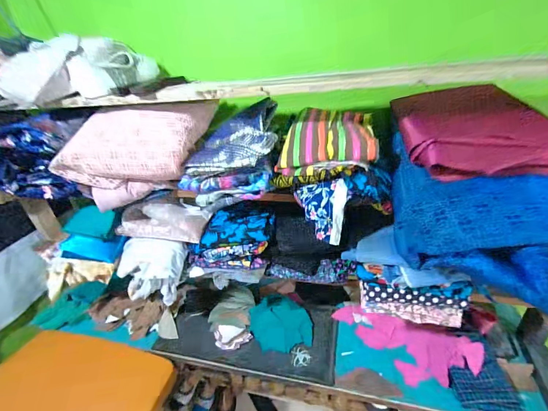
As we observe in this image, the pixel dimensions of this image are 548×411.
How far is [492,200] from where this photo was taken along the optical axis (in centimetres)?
38.2

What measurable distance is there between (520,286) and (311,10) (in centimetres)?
78.8

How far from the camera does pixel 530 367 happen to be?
711 mm

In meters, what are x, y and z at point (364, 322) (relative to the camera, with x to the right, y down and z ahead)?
(0.282, 0.367, 0.896)

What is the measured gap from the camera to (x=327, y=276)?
67.0 centimetres

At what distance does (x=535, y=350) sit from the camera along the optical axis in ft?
2.356

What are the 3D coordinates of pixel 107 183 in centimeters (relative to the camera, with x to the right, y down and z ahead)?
(-39.6, -5.3, 68.0)

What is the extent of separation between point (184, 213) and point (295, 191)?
313 mm

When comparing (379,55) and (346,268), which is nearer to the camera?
(346,268)

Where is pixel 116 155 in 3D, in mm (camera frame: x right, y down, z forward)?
(-342, -107, 621)

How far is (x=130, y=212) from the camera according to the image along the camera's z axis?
0.750m

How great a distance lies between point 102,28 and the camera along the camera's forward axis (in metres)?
1.109

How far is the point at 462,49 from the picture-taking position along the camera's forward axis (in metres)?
0.652

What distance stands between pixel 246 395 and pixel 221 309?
625 mm

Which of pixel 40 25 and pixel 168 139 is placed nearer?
pixel 168 139

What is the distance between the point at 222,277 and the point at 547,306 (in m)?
0.611

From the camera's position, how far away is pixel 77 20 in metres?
1.065

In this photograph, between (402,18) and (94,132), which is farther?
(402,18)

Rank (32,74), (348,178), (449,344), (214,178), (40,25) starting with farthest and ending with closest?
(40,25), (449,344), (32,74), (214,178), (348,178)

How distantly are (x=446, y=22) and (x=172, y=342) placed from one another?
3.721 ft

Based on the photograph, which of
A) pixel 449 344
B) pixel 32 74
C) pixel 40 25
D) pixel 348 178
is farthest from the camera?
pixel 40 25

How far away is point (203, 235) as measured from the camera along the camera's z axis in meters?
0.717

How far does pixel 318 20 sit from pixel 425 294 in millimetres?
741
